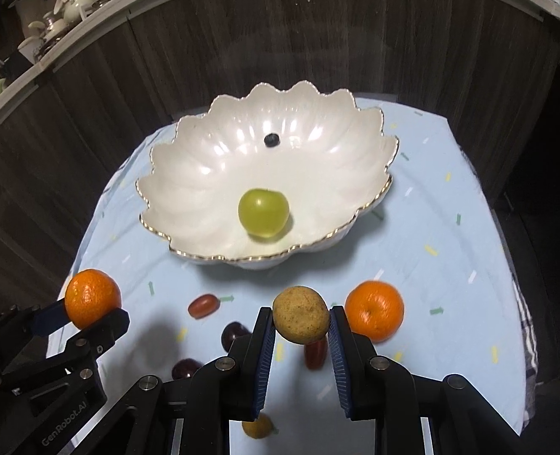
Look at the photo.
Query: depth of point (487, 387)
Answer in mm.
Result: around 133 mm
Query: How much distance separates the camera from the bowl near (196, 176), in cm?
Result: around 33.1 cm
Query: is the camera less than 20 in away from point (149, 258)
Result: yes
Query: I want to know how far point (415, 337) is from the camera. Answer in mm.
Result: around 180 mm
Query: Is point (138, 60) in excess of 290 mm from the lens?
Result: yes
